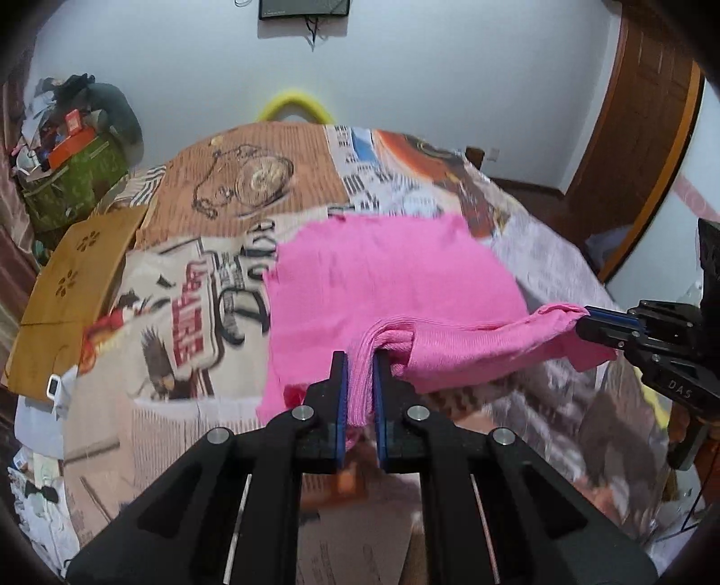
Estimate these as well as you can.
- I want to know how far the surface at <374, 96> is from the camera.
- 116.9 cm
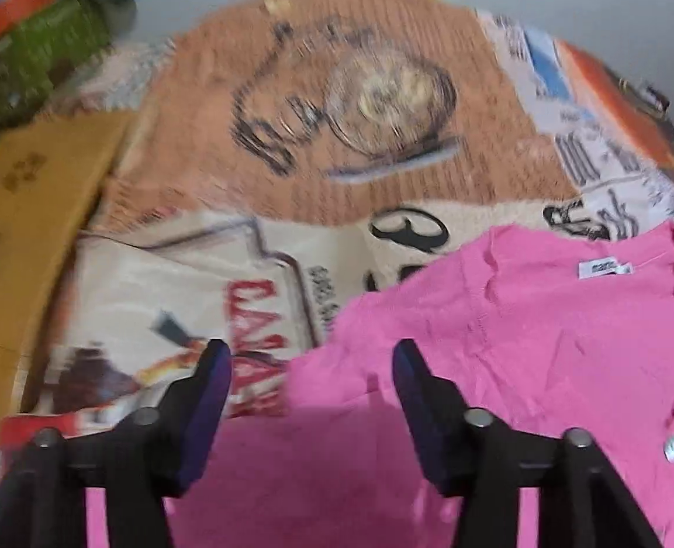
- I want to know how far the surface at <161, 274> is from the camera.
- 23.8 cm
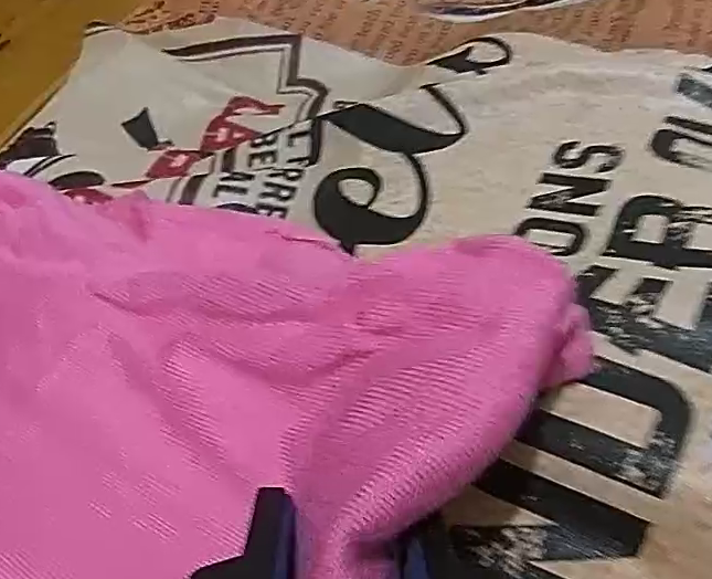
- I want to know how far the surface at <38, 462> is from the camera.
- 13.9 cm
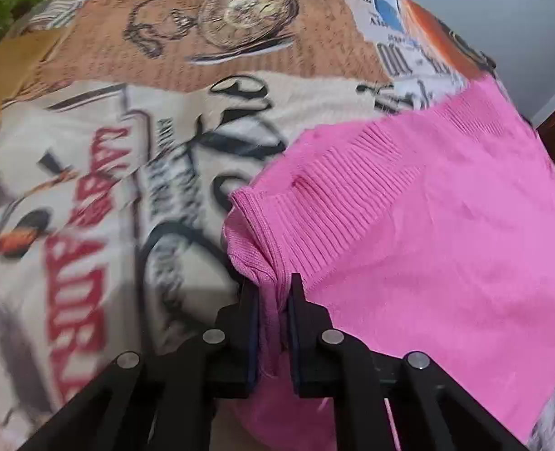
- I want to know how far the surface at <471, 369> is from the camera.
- 9.8 cm
